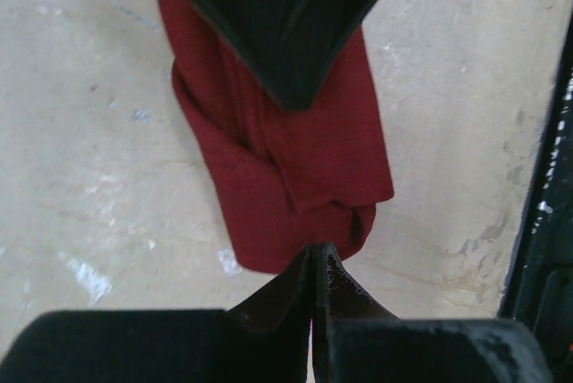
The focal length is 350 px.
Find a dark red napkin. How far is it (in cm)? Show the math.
Location: (297, 164)
Opposite edges: (197, 139), (376, 101)
Span in pixels = √((376 − 197)² + (139 − 101)²) = 183 px
Real span ≈ 8.5 cm
Depth = focal length × real span / span in pixels = 350 × 8.5 / 183 = 16.3 cm
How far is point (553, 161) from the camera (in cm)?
21.7
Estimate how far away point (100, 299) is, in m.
0.176
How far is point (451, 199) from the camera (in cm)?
20.9
